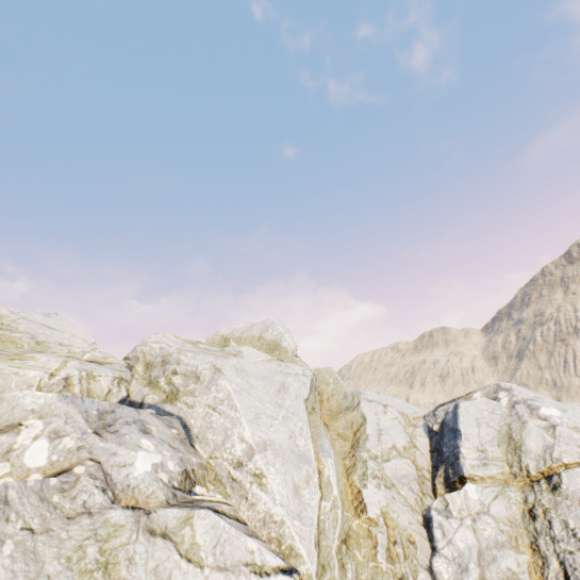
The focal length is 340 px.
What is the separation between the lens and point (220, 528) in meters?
7.56

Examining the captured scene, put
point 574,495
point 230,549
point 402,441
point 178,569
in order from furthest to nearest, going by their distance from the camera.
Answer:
point 402,441 > point 574,495 > point 230,549 > point 178,569

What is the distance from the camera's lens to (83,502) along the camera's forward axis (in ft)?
23.5

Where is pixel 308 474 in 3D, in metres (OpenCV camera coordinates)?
(0.49, 4.98, 9.50)

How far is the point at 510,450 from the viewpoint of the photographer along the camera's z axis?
428 inches

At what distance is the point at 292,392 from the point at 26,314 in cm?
1198

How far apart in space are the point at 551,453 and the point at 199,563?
9765 mm

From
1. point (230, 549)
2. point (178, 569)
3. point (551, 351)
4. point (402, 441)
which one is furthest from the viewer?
point (551, 351)

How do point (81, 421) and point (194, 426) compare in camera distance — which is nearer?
point (81, 421)

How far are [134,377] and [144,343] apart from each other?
1.47m

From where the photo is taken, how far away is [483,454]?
36.1 feet

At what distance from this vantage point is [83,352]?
43.0 ft

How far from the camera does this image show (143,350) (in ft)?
44.1

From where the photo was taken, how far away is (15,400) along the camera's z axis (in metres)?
8.38

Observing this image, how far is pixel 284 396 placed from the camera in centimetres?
1208

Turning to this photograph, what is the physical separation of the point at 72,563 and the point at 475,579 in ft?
28.6

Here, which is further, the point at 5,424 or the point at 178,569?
the point at 5,424

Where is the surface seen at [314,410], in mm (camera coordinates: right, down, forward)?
(927, 4563, 13197)

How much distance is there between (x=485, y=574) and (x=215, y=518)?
661 cm

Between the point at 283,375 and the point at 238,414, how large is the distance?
3289mm

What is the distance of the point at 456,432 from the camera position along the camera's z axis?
1204 centimetres

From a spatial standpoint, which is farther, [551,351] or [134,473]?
[551,351]

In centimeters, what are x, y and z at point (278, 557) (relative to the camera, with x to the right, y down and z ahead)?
(-25, 566, 753)
